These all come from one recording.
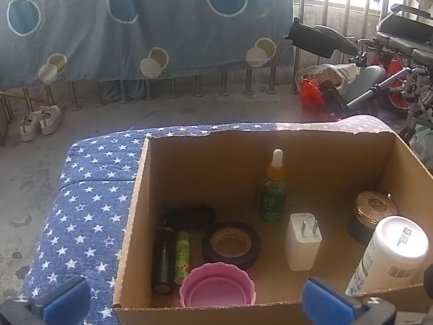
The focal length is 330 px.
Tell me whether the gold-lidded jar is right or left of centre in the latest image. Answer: Right
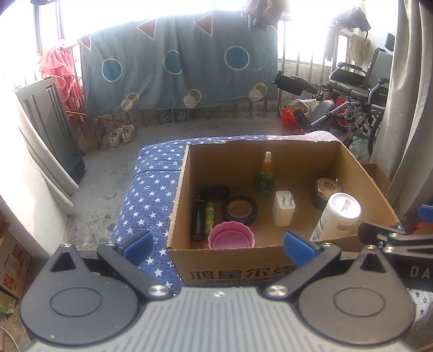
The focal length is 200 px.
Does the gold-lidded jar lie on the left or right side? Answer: Right
